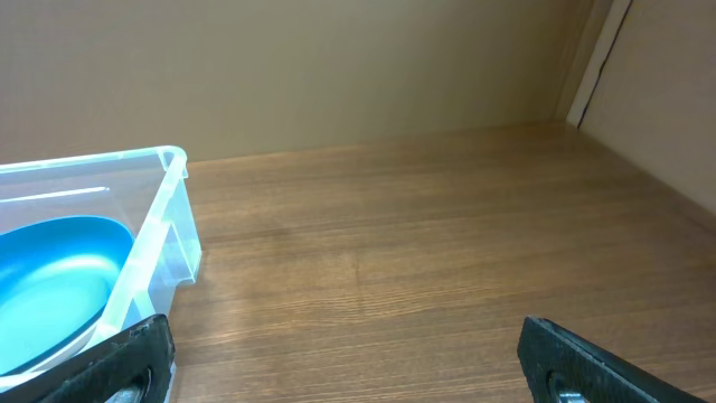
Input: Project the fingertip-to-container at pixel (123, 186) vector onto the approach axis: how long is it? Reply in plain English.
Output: The container at pixel (123, 186) is 31.1 cm ahead.
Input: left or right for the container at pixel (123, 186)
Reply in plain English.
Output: I'm going with left.
